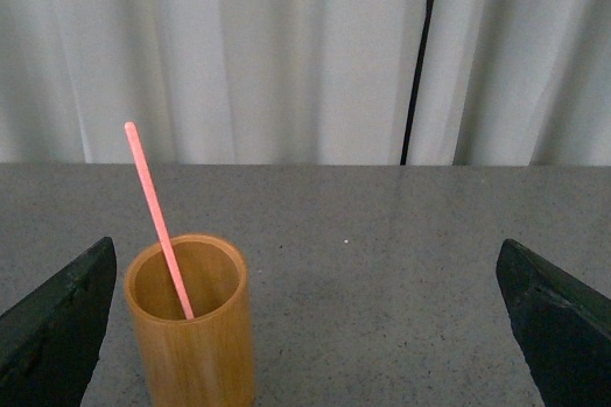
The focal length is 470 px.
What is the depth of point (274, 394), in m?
0.353
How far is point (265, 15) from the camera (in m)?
0.561
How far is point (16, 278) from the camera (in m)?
0.465
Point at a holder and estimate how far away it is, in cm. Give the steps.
Pixel: (190, 351)
Edge pixels: (135, 332), (249, 324)
Size in pixels = √((249 - 135)² + (332 - 324)²) = 114 px
Real size ≈ 6.8 cm
Distance from the camera = focal length × real size / size in pixels = 470 × 6.8 / 114 = 28.0 cm
